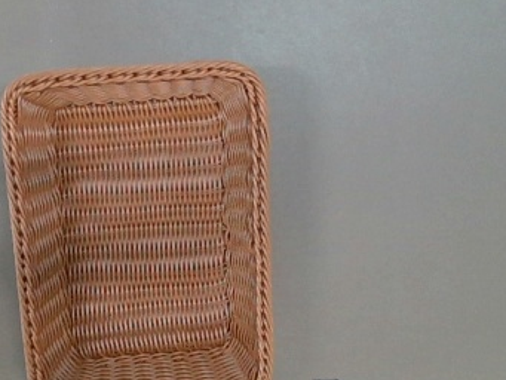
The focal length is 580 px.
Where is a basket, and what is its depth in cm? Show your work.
Position in the image: (137, 165)
Opposite edges: (15, 247), (267, 231)
Size in pixels = √((267 - 15)² + (247 - 231)²) = 253 px
Physical size ≈ 24.0 cm
Distance = focal length · physical size / size in pixels = 580 · 24.0 / 253 = 55.0 cm
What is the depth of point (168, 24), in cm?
56.1
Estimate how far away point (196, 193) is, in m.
0.588
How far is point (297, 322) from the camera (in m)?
0.612
